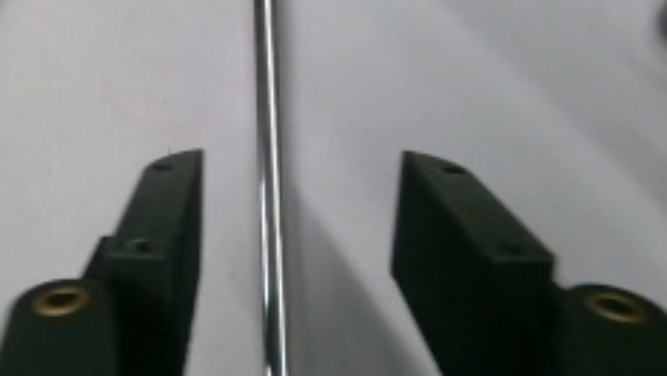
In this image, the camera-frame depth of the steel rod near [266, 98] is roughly 5.7 inches.
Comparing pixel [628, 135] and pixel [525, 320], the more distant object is pixel [628, 135].
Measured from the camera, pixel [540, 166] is 5.5 inches away.
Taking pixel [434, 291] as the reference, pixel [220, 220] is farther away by 1.9 inches.
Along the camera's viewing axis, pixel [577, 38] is 6.0 inches out.
